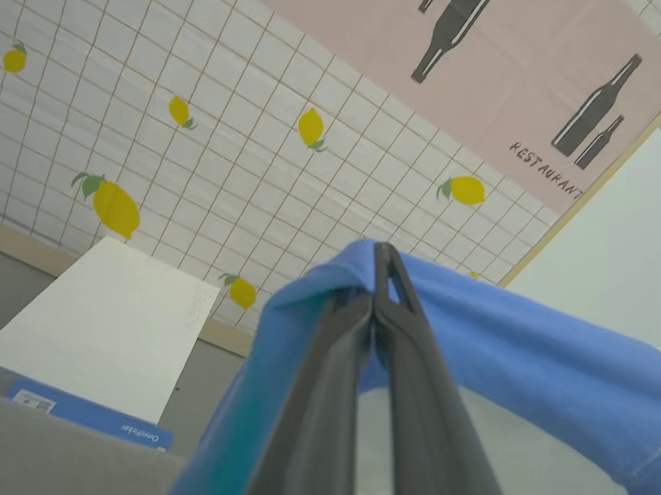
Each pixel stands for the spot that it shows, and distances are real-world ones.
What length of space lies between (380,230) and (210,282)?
335mm

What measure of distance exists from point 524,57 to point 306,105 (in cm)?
33.5

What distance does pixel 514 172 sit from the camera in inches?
24.26

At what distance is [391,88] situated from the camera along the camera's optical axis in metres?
0.550

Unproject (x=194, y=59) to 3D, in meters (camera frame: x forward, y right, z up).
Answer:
(0.535, -0.192, 0.270)

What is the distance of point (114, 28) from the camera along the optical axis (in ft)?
1.698

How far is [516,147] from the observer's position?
0.595m

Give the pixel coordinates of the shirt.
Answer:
[560, 382]

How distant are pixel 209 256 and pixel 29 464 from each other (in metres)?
0.493

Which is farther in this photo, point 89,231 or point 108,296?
point 89,231

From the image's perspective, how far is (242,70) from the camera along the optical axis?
0.541m

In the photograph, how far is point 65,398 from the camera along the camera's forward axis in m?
0.467

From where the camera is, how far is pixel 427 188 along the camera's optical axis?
0.630 meters

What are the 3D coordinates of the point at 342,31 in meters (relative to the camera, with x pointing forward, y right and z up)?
(0.513, 0.018, 0.305)

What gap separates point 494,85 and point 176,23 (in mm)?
467

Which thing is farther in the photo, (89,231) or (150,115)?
(89,231)

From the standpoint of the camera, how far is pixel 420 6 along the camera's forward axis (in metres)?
0.495

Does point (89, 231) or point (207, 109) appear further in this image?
point (89, 231)
